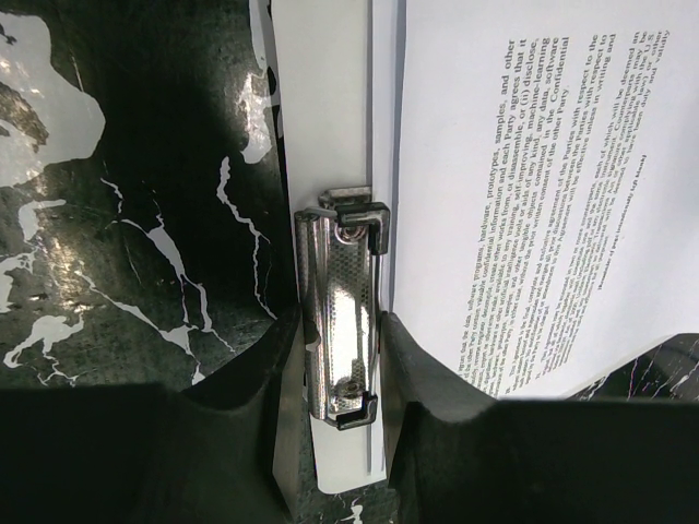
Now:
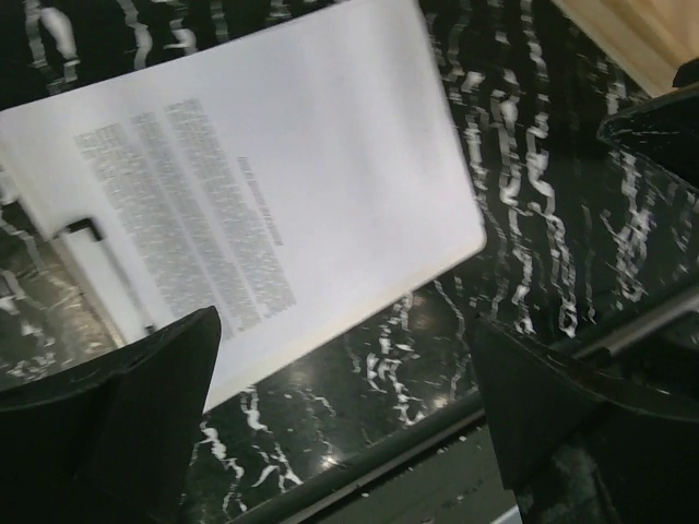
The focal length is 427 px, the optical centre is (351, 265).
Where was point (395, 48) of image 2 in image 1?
out of view
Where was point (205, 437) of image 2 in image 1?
[349, 515]
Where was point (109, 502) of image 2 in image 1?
on the gripper
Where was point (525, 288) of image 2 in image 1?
[687, 378]
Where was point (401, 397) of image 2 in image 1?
hidden
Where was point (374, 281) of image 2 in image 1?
[594, 357]
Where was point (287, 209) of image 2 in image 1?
[581, 258]
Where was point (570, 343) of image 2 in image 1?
hidden
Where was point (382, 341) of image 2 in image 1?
hidden
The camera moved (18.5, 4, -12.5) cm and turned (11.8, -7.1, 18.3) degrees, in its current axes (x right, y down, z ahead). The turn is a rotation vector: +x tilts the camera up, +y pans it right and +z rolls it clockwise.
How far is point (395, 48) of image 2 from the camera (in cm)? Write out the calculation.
In image 1: out of view, so can't triangulate
Estimated depth ≈ 33.6 cm
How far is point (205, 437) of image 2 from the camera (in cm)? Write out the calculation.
In image 1: (349, 515)
Lens distortion: small
Corrected for the turn = (349, 515) rotated by (-11.8, 7.1, -18.3) degrees = (515, 633)
Disparity in x = 515 − 205 = 310 px
Pixels from centre = 515 − 351 = 164 px
Depth = (focal length × move right − pixels from centre × move ahead) ÷ disparity = (427 × 18.5 − 164 × (-12.5)) ÷ 310 = (7899.5 − (-2050)) ÷ 310 = 9949.5 ÷ 310 = 32.1 cm
